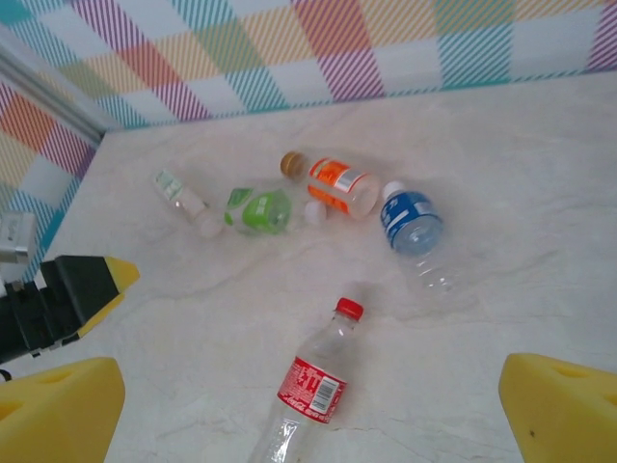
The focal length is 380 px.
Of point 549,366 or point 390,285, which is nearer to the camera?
point 549,366

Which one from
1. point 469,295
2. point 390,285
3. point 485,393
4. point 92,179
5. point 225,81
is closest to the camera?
point 485,393

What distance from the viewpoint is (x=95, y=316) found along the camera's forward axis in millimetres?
319

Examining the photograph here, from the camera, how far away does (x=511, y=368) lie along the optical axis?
8.9 cm

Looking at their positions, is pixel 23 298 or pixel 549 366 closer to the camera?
pixel 549 366

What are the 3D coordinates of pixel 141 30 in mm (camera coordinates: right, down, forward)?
(-257, -319, 592)

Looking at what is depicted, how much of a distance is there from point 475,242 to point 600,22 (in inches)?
11.39

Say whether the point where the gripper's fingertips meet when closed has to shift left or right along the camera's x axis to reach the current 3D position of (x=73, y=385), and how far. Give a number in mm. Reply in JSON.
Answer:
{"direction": "left", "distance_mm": 48}

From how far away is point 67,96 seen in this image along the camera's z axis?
2.638ft

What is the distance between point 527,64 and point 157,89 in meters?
0.616

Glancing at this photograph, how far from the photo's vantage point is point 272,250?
1.784ft

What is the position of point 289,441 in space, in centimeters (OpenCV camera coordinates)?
(-1.6, 23.3, 42.2)

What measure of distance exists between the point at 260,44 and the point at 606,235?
1.667 ft

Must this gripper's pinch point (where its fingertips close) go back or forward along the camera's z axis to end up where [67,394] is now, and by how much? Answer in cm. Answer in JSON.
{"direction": "back", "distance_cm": 1.9}

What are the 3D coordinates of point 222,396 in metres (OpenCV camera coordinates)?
(-0.103, 0.207, 0.476)

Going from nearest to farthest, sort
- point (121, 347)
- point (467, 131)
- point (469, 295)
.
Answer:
point (469, 295) < point (467, 131) < point (121, 347)

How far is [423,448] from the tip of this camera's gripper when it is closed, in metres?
0.350

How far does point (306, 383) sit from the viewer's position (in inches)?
15.03

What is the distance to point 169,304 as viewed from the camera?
575mm

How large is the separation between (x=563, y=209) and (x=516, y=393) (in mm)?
411

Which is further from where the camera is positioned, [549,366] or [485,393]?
[485,393]

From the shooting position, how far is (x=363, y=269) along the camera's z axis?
18.78 inches

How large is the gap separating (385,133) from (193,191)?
308 mm

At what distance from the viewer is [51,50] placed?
0.681 meters

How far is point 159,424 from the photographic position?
0.493 m

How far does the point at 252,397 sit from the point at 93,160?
2.150ft

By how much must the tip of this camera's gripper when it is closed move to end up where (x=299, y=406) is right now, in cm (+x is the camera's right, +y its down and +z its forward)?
(-0.6, 13.8, 28.2)
